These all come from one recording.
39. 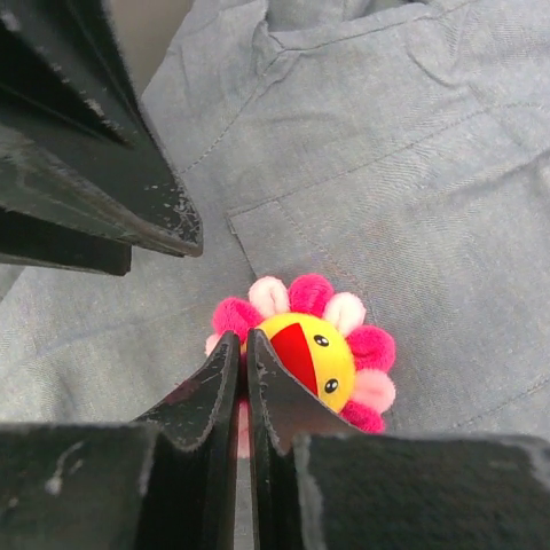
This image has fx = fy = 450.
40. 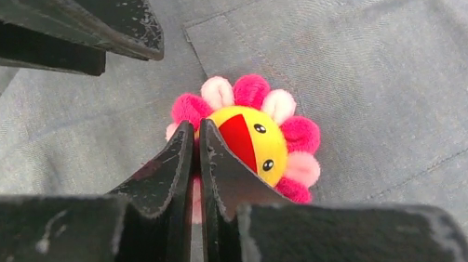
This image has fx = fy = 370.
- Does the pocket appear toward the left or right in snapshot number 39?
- right
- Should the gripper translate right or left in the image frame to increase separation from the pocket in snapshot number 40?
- left
